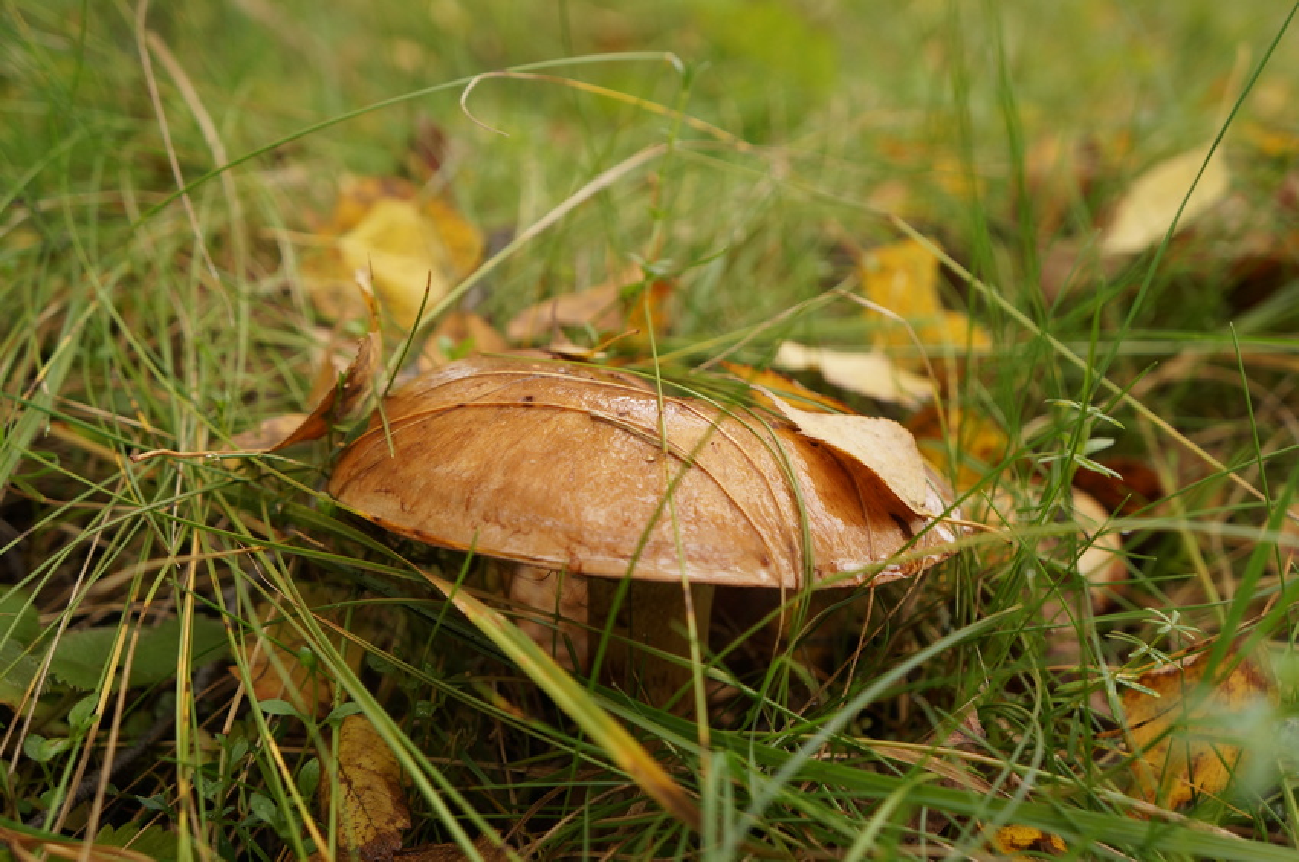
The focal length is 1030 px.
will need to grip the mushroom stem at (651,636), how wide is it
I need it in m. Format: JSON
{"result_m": 0.021}
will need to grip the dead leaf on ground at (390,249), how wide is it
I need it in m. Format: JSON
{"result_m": 0.042}
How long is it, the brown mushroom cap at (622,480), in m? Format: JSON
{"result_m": 0.090}
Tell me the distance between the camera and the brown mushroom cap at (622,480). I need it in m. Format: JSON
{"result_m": 0.149}
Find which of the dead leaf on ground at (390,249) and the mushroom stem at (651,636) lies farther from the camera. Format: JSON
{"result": "dead leaf on ground"}
